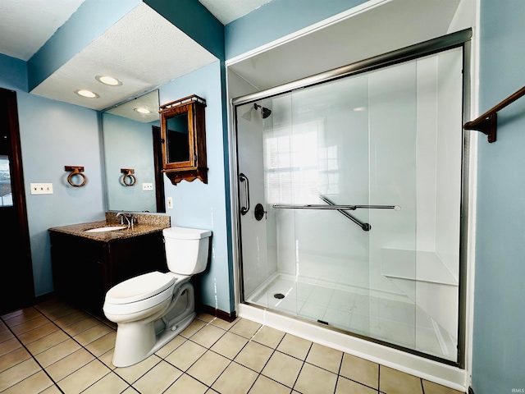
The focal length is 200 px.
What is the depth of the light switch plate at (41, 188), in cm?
208.8
